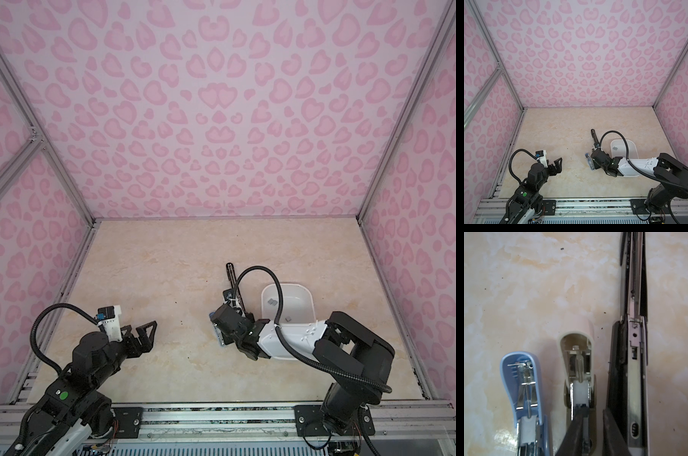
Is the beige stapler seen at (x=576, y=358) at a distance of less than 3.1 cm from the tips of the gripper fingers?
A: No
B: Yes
A

